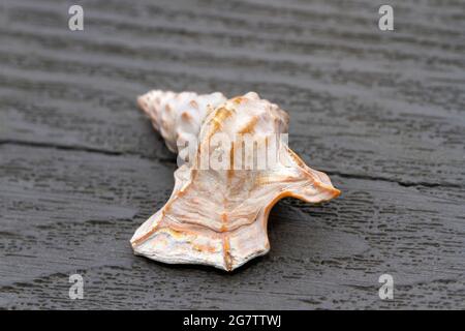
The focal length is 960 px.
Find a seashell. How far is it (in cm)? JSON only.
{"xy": [228, 190], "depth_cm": 14.3}
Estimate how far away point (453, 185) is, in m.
0.15
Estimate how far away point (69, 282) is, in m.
0.14
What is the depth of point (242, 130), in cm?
14.2
